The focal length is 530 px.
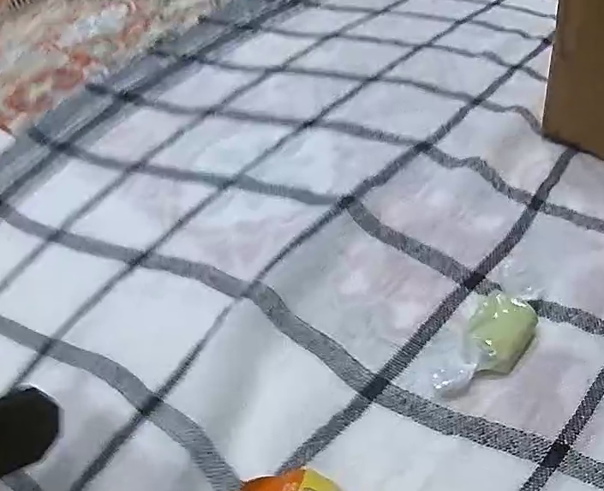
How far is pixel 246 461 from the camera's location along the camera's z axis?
147mm

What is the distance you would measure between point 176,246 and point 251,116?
0.312ft

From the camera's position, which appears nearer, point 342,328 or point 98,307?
point 342,328

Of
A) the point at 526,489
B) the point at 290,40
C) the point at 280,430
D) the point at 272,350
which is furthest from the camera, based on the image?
the point at 290,40

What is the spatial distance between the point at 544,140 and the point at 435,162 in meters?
0.057

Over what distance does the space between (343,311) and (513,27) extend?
0.264 metres

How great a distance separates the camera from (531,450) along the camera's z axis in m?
0.134

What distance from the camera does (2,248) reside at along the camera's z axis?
0.249 metres

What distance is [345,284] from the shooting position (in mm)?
186

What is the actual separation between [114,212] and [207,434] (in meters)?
0.132

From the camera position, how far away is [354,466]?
14.0 cm

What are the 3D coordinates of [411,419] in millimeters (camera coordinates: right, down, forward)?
(33, 51, 147)

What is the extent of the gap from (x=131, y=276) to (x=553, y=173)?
18.4 centimetres

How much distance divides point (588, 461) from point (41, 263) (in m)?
0.239

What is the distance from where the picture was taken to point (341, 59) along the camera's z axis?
310 mm

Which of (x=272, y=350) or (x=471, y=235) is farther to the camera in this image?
(x=471, y=235)

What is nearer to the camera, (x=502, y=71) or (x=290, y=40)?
(x=502, y=71)

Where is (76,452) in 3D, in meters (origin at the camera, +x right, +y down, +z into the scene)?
(-0.078, 0.066, 0.159)

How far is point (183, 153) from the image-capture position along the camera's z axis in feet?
0.872

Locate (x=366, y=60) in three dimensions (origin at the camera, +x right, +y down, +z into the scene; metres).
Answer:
(0.036, -0.113, 0.304)

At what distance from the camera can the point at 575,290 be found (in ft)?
0.557

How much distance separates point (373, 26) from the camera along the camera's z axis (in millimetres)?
340

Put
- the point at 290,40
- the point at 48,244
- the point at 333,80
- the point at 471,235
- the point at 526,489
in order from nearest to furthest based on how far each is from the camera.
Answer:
the point at 526,489, the point at 471,235, the point at 48,244, the point at 333,80, the point at 290,40
